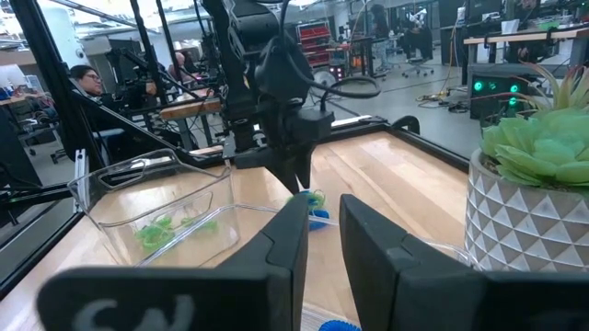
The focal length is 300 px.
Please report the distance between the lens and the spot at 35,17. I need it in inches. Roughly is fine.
I'd say 24 in.

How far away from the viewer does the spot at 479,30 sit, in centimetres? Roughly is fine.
Estimated at 316 cm.

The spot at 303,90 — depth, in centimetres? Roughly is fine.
38 cm.

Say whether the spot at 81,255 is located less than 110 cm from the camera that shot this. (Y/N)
Y

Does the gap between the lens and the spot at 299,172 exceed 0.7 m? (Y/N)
N

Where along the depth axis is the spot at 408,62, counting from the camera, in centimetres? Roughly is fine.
453 cm.

